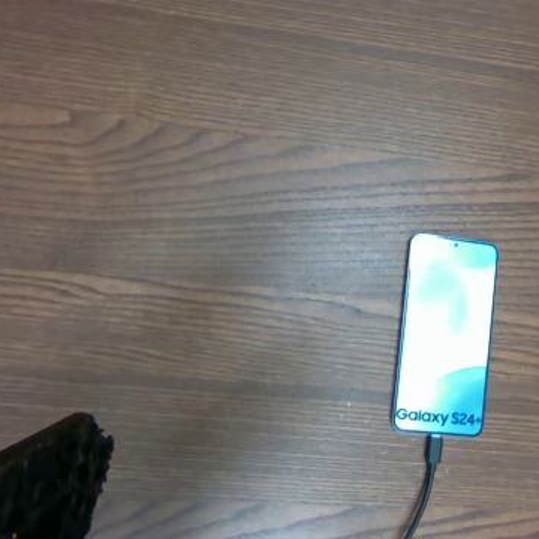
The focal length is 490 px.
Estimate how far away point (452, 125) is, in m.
0.417
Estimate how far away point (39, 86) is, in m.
0.371
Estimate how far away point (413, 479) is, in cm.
39.4
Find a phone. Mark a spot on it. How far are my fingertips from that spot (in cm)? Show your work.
Where the fingertips would meet: at (336, 442), depth ~ 9.5 cm
Phone: at (451, 262), depth ~ 40.0 cm
Forward = object depth - fingertip depth = 40.0 - 9.5 = 30.5 cm
Right of the fingertips ~ 9.1 cm
Down from the fingertips ~ -4.0 cm
Straight-line distance = sqrt(forward**2 + right**2 + down**2) = sqrt(30.5**2 + 9.1**2 + (-4.0)**2) = 32.1 cm
